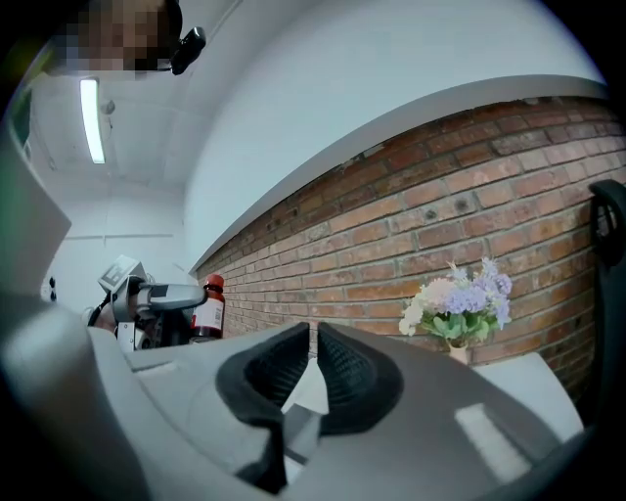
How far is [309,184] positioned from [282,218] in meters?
0.205

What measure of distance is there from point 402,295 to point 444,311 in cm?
13.0

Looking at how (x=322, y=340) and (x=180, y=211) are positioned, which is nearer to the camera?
(x=322, y=340)

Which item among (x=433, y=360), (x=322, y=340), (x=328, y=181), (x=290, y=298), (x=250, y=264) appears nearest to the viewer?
(x=433, y=360)

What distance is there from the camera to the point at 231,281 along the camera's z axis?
1.092 m

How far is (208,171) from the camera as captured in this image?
1053 millimetres

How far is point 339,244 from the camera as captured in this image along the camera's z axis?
0.490 metres

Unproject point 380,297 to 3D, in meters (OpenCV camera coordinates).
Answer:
(0.199, 0.145, 0.409)

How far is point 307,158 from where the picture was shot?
0.376 m

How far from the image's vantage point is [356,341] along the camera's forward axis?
0.077m

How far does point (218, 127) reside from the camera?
0.985 m

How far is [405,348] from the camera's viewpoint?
0.063 metres

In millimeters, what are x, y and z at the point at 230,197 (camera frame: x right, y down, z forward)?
(-448, -284, 709)

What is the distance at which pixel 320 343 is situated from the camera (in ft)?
0.319

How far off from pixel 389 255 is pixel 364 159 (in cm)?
31.2

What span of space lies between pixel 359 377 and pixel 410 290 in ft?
1.269
